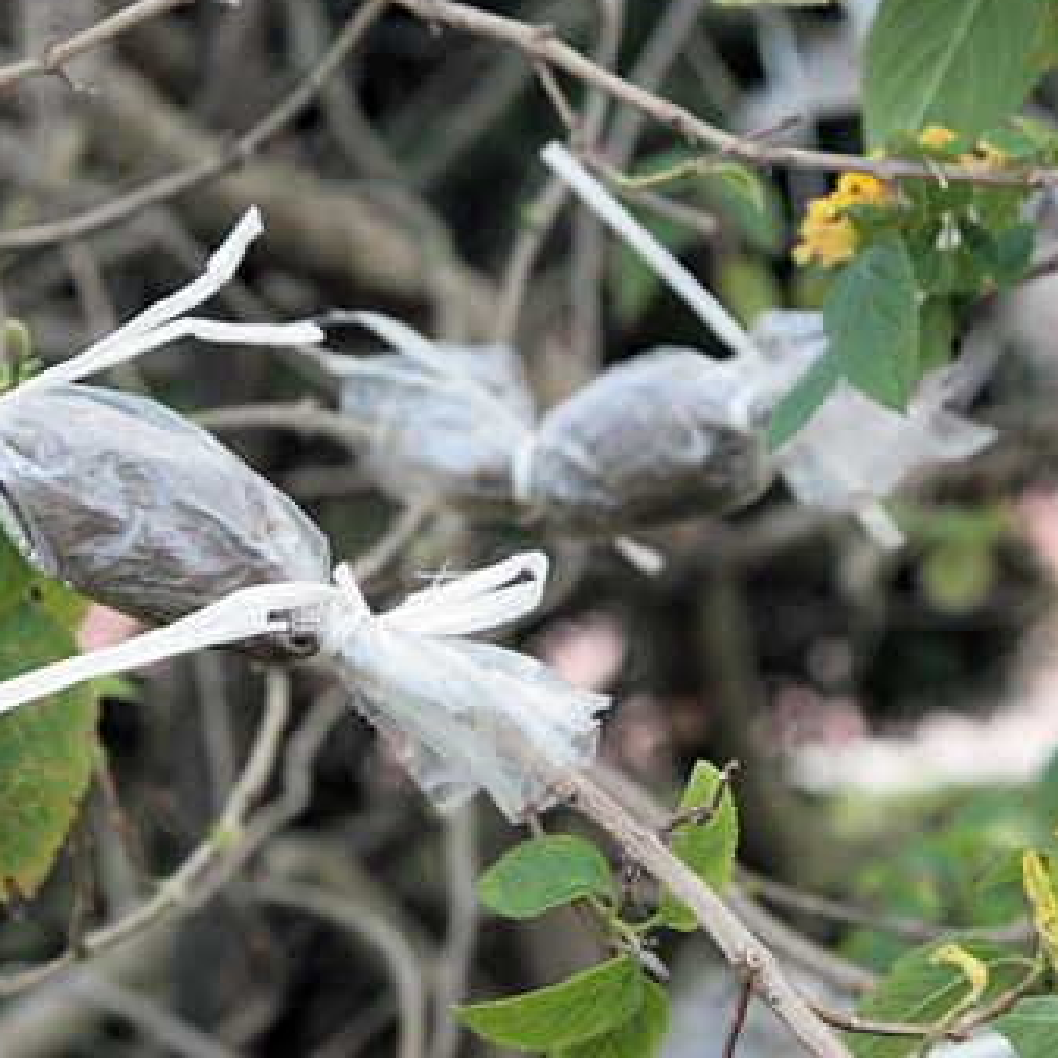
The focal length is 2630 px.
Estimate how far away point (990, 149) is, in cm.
50.7
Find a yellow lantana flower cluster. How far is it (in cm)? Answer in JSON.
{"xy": [833, 221], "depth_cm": 51.0}
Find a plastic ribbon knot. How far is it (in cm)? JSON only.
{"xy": [227, 629], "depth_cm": 40.9}
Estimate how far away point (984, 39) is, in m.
0.522
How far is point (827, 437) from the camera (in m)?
0.555
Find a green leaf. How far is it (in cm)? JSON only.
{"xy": [17, 745], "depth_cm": 48.0}
